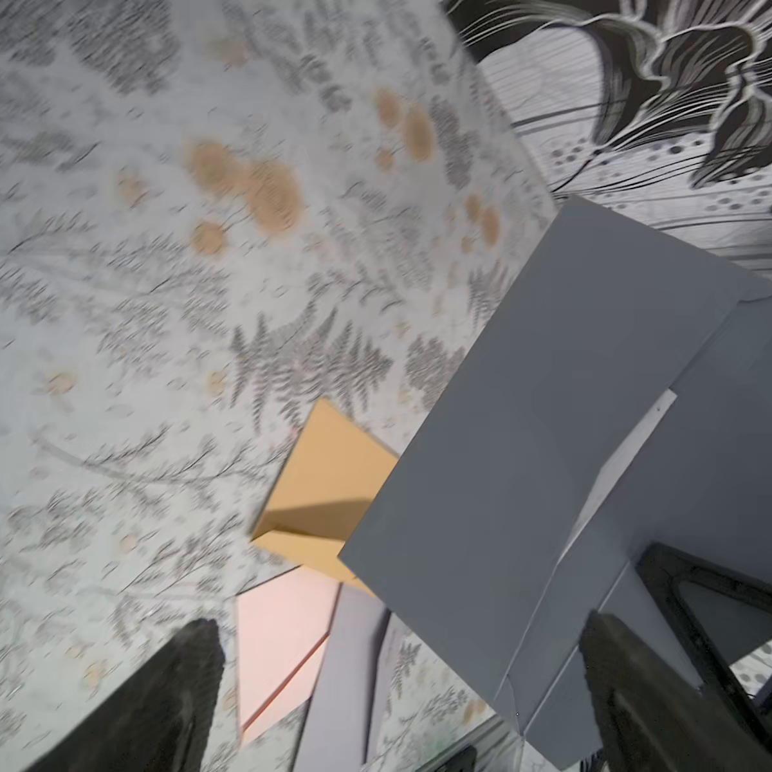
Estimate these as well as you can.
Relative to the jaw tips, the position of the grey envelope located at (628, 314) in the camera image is higher.
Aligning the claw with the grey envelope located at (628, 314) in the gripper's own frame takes 4.4 inches to the right and 1.0 inches up.
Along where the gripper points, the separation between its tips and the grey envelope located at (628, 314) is 5.3 inches.
